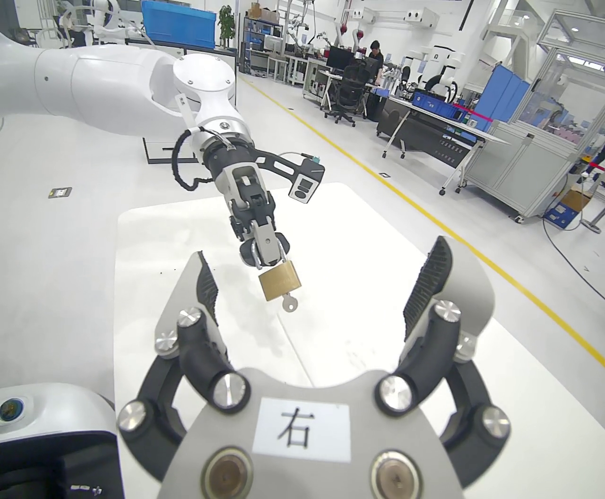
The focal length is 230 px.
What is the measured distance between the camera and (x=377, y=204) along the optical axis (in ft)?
6.685

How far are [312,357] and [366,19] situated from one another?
7.779 meters

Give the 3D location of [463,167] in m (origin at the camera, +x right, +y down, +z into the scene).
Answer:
(1.709, -0.733, 2.338)

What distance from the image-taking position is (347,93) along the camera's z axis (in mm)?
3680

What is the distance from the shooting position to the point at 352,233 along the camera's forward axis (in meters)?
0.543

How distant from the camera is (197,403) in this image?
0.258 metres

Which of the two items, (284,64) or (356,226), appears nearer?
(356,226)

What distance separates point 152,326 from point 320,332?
9.82 inches

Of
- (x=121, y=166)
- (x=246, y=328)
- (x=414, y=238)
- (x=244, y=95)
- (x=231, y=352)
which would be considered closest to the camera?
(x=231, y=352)

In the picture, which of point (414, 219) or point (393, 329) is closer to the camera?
point (393, 329)

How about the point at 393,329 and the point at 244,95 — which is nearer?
the point at 393,329

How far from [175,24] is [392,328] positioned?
2511 mm

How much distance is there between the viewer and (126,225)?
1.508 feet

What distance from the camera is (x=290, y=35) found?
16.244 feet

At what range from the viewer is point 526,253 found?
182.4cm

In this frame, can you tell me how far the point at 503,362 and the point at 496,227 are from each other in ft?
7.484

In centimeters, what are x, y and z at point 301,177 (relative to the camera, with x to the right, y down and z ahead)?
(-0.1, -8.4, 31.8)

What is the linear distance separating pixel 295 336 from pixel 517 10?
9.327 m

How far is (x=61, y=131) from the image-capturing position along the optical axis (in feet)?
7.460

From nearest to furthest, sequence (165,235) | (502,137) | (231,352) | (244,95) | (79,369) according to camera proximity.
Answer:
(231,352)
(165,235)
(79,369)
(502,137)
(244,95)

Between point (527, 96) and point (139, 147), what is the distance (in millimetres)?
3894

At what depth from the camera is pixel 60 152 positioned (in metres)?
1.943

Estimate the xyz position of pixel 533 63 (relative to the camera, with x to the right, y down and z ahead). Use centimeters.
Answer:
(796.5, -600.5, 688.8)
